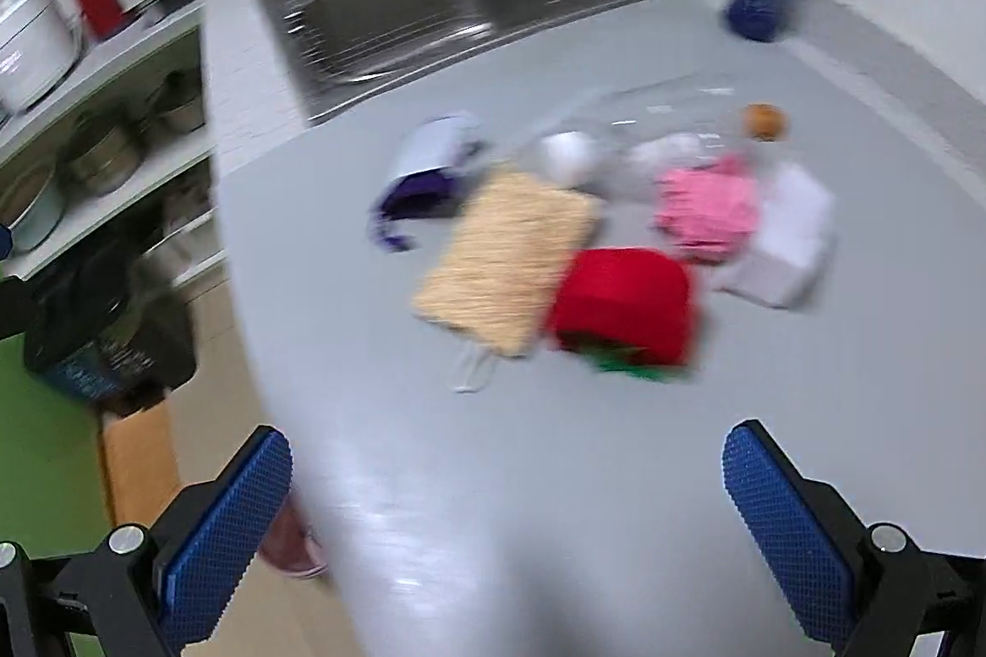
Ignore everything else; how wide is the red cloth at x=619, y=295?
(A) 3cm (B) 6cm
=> (B) 6cm
